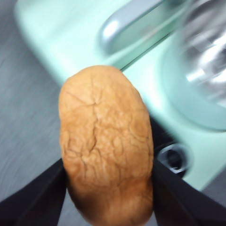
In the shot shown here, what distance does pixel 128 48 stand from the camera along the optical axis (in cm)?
27.4

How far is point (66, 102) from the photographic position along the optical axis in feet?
0.364

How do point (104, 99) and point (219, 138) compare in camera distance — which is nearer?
point (104, 99)

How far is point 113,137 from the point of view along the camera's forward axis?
0.329ft

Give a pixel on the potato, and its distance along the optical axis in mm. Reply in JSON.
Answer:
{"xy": [105, 146], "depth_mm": 99}

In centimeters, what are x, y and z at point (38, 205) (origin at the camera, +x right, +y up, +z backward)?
(-2.8, -3.5, -7.9)

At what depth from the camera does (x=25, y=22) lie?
0.280m

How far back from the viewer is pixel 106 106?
10.5cm

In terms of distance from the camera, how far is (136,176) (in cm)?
10.0

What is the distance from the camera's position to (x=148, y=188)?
0.104 meters

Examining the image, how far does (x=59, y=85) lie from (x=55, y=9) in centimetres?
11.4

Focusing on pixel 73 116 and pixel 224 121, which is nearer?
pixel 73 116

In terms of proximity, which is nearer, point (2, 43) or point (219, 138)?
point (219, 138)

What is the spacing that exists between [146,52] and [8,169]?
0.263m

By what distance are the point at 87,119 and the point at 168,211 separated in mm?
53

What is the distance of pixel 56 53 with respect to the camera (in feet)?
0.884

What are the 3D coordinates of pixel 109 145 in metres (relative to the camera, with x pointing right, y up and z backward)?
(-0.002, -0.015, -0.099)
